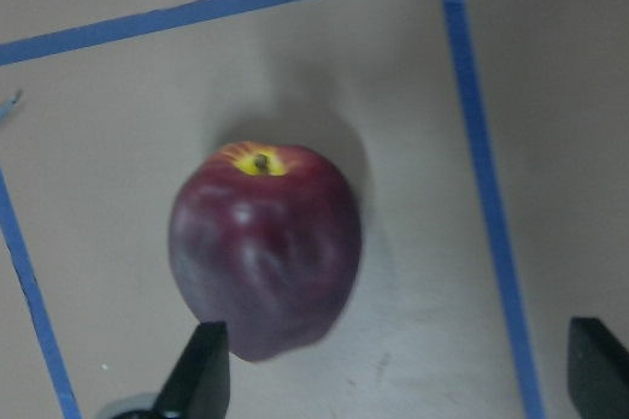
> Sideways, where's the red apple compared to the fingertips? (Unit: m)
Left: 0.044 meters.
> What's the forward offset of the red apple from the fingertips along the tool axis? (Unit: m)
~0.048 meters.
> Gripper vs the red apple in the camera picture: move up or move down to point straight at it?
Up.
